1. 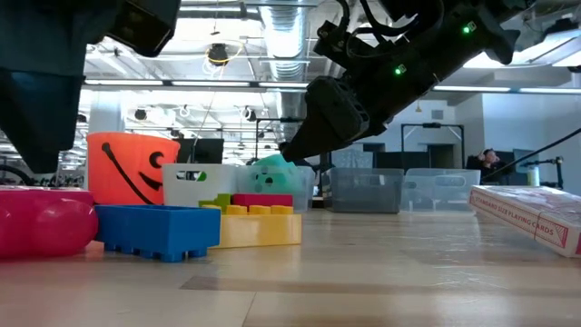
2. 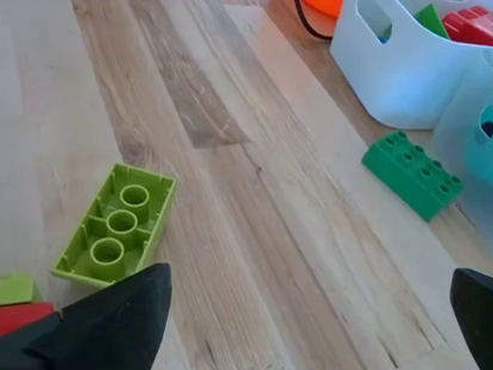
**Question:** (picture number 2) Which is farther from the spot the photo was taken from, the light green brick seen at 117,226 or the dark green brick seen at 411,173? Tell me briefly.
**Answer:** It's the dark green brick.

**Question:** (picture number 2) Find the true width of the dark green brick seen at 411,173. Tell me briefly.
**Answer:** Somewhere near 1.4 in.

